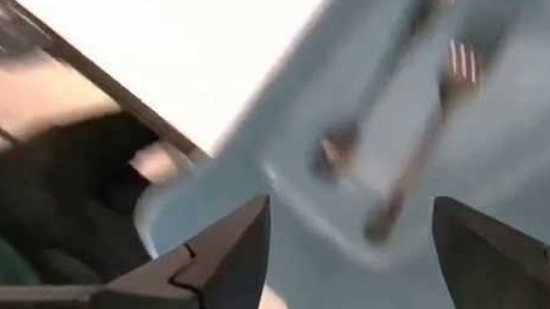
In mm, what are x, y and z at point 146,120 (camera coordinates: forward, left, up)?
(356, 111, 30)

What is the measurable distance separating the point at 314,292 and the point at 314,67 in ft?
0.53

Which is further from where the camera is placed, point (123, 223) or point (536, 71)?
point (123, 223)

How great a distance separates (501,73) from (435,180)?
85 millimetres

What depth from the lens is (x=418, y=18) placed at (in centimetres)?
22.7

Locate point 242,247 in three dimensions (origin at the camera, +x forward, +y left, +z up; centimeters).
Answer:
(7.9, 0.6, -1.8)

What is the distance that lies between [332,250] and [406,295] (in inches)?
2.56

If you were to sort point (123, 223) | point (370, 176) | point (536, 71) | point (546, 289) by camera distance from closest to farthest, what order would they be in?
point (546, 289), point (536, 71), point (370, 176), point (123, 223)

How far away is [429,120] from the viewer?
0.832 feet

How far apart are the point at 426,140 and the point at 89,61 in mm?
293

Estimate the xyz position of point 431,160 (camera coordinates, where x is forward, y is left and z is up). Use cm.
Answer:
(26.5, -11.0, -0.4)

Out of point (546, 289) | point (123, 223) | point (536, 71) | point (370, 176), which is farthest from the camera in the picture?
point (123, 223)

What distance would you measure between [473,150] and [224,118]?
0.19 m

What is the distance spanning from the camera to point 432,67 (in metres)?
0.24

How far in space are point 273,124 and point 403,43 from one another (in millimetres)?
109

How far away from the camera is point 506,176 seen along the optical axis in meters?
0.24

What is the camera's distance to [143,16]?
30.9cm

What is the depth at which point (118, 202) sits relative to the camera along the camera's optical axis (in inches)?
16.16

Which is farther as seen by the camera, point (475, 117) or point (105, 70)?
point (105, 70)

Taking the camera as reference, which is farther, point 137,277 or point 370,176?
point 370,176

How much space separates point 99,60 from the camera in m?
0.35

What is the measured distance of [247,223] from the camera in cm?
8.6

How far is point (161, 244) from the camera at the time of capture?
23.8cm
